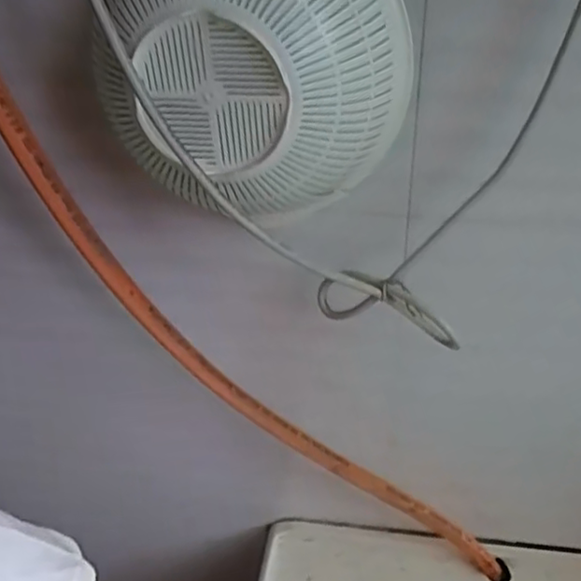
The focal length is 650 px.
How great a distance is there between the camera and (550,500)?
2.065 feet

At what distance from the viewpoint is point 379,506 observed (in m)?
0.674

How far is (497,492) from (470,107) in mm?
391

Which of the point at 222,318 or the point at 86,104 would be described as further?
the point at 222,318

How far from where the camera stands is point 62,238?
553 mm

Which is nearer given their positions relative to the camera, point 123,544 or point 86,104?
point 86,104

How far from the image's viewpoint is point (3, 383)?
0.664 m

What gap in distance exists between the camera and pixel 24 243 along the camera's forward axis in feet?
1.870

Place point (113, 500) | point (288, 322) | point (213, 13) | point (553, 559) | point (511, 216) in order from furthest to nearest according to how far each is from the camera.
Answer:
point (113, 500), point (553, 559), point (288, 322), point (511, 216), point (213, 13)

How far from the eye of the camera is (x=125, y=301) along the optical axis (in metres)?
0.489

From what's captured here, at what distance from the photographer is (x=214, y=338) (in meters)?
0.592

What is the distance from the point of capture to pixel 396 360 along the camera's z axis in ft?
1.855

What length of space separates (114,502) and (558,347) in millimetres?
483

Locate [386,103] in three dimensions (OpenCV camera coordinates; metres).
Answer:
(0.059, -0.115, 0.392)

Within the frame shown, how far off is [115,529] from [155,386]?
21.3cm

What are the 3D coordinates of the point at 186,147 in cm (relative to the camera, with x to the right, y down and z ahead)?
(-6.0, -8.4, 38.4)

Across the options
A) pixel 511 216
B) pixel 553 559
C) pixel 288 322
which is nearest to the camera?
pixel 511 216

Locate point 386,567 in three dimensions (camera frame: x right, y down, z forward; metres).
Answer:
(0.097, 0.277, 0.656)

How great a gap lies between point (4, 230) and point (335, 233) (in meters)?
0.280

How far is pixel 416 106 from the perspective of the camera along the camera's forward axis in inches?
16.70

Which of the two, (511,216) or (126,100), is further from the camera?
(511,216)

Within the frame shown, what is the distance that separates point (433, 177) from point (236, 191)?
0.507ft

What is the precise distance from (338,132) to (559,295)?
0.246 metres
